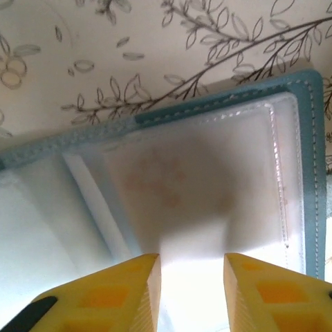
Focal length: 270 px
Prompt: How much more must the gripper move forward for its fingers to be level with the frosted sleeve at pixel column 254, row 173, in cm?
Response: Estimated 1.3 centimeters.

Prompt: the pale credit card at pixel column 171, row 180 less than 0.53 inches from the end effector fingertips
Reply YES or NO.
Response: NO

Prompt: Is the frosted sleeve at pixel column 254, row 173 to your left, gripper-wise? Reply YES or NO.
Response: NO

